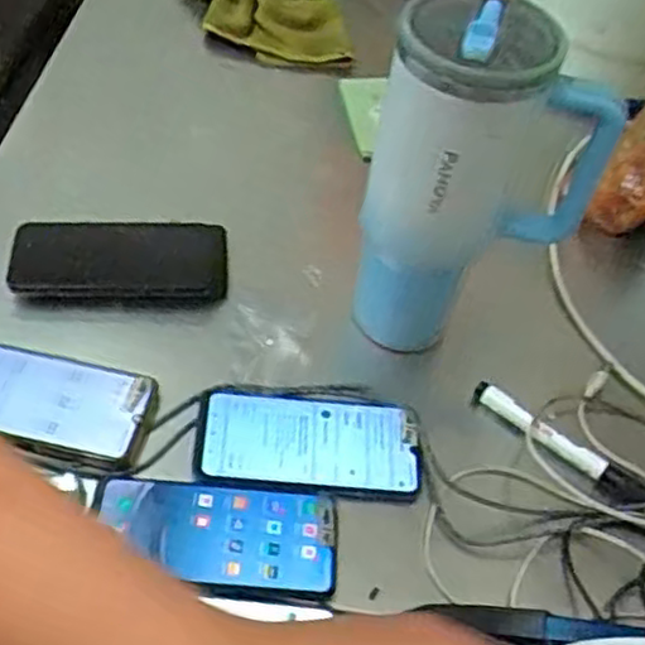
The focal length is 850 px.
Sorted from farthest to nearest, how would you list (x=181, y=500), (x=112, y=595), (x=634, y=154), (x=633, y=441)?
(x=634, y=154) → (x=633, y=441) → (x=181, y=500) → (x=112, y=595)

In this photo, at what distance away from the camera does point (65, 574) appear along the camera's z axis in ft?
0.96

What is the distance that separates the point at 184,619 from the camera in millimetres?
296

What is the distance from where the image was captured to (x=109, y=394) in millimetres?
612

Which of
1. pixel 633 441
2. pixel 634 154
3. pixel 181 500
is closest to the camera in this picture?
pixel 181 500

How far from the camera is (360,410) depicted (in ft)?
2.07

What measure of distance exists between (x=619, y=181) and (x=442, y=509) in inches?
13.65

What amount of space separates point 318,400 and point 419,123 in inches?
8.57

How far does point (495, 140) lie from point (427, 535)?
0.895 feet

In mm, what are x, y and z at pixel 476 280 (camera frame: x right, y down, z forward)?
(122, -32, 687)

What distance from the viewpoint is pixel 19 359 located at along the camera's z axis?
0.63 meters

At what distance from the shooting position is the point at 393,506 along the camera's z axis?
60.1cm

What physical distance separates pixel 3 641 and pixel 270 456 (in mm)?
315

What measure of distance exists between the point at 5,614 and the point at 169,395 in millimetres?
354

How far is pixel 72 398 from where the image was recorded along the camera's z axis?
2.001 ft

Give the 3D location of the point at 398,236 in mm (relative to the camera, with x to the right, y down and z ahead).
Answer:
(51, -58, 590)

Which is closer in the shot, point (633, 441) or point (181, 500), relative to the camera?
point (181, 500)

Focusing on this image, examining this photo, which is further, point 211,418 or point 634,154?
point 634,154

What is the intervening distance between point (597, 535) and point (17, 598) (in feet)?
1.38

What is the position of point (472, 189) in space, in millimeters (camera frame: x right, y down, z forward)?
(93, -82, 542)

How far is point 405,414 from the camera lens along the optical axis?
2.055 feet

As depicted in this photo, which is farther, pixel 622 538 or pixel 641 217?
pixel 641 217

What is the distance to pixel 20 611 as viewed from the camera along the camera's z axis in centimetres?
29.3
